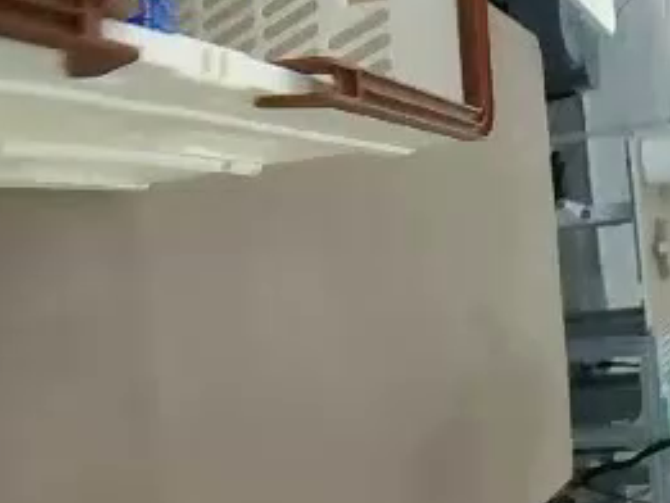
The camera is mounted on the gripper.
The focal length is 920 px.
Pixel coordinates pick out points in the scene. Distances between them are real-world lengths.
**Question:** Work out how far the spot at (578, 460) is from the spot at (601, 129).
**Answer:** 1.90 meters.

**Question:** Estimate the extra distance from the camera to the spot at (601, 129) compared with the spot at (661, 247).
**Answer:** 1.53 meters.

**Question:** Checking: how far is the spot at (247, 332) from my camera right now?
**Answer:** 0.58 meters.

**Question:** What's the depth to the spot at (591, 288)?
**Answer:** 3.93 meters.

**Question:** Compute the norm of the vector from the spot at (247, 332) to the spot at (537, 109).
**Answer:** 0.71 meters.

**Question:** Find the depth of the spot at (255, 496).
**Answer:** 0.57 meters.

